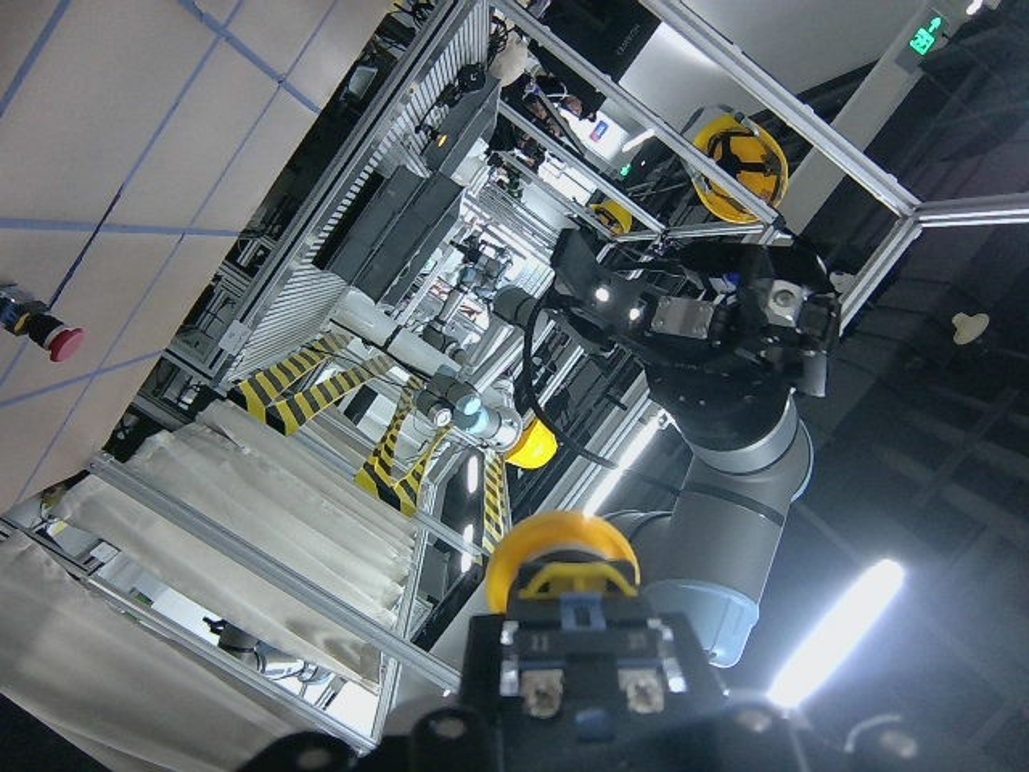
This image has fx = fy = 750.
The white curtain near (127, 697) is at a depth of 204.3 centimetres.
